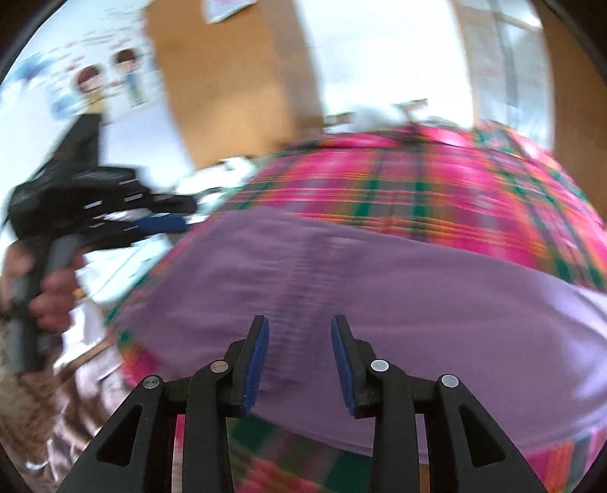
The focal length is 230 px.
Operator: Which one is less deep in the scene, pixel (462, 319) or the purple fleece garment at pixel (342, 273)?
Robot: Going with pixel (462, 319).
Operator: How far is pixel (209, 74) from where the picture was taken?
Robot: Depth: 0.88 m.
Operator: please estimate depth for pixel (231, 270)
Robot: Maybe 0.23 m.
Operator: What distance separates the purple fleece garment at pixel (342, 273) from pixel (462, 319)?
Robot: It's about 0.11 m.
